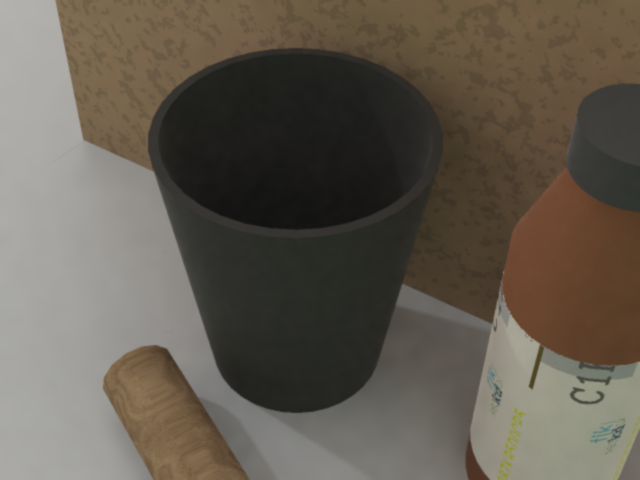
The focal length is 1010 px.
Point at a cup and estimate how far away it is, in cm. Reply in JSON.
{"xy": [295, 174], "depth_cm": 34.7}
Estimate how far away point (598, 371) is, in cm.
25.1
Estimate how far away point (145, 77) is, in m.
0.388
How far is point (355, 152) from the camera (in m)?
0.335
